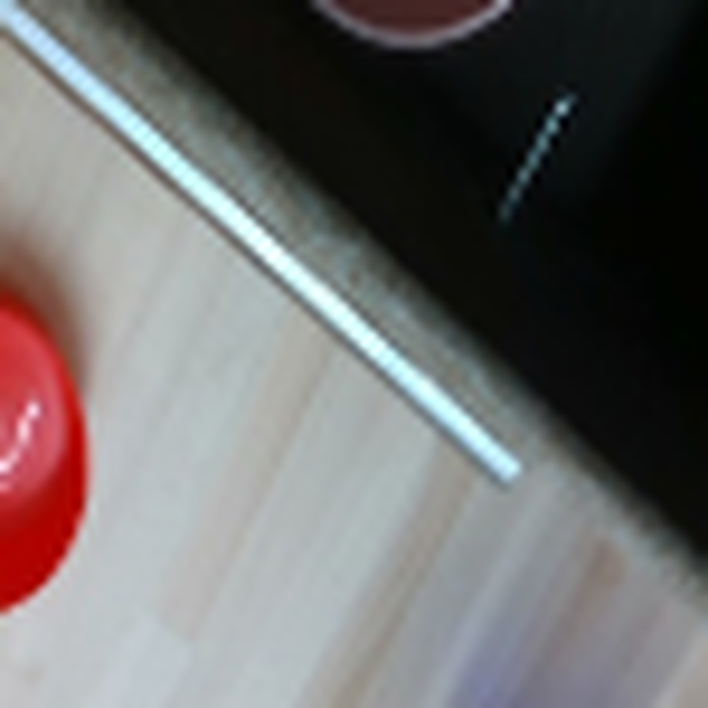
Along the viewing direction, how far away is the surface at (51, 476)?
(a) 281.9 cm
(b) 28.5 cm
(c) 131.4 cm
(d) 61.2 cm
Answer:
(d)
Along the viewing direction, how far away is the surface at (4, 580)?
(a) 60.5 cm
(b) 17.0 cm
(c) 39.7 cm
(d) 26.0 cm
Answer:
(a)
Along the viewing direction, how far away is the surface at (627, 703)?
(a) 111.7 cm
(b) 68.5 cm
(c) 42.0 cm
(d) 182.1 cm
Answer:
(b)
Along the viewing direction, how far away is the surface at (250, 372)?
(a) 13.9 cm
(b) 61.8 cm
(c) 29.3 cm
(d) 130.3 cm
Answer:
(b)
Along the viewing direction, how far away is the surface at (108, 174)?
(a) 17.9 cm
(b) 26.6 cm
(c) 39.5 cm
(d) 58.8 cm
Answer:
(d)
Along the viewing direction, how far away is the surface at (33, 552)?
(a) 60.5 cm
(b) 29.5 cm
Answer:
(a)
